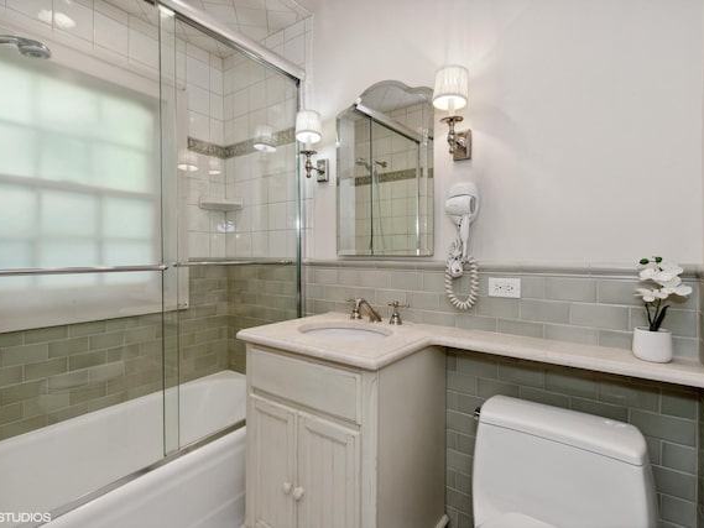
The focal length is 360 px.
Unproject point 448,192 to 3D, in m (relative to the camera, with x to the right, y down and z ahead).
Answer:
(0.43, -0.32, 1.60)

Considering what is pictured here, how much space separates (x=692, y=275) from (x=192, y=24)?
7.19 feet

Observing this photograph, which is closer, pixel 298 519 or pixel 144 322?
pixel 298 519

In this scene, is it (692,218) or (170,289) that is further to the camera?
(170,289)

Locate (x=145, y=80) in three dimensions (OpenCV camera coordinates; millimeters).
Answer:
(-1005, -890, 1730)

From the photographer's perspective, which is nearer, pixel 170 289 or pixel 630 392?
pixel 630 392

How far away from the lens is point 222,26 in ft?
5.61

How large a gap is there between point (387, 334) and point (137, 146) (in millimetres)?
1445

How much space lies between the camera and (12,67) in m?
1.39

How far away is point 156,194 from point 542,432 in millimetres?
1825

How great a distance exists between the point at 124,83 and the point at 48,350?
4.21ft

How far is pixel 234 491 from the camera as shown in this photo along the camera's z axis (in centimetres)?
162

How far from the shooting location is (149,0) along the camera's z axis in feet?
5.00

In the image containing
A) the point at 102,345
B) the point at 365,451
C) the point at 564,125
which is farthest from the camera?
the point at 102,345

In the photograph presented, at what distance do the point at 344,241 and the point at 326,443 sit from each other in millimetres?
1041

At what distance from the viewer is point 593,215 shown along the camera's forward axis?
1294 millimetres

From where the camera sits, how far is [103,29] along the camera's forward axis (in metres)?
1.61

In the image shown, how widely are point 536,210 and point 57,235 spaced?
196cm

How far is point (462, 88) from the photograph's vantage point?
144cm

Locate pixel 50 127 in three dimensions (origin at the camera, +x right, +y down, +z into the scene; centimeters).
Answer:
(-125, -57, 147)

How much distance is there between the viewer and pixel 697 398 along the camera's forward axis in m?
1.14

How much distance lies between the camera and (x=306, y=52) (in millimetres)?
2149

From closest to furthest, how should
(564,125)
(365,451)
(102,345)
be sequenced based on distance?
(365,451) < (564,125) < (102,345)
